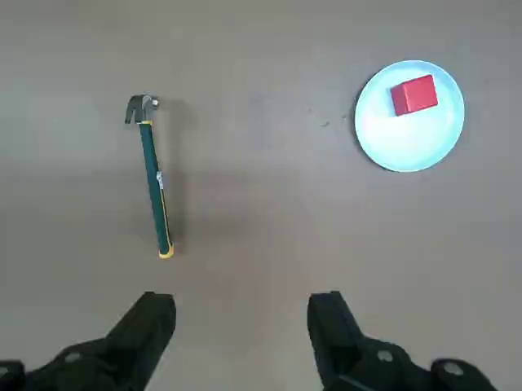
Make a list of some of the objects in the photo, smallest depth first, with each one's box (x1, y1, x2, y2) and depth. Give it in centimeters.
1. red block: [391, 75, 438, 116], 49.5 cm
2. green hammer: [125, 94, 174, 259], 49.8 cm
3. light blue plate: [355, 60, 465, 172], 54.8 cm

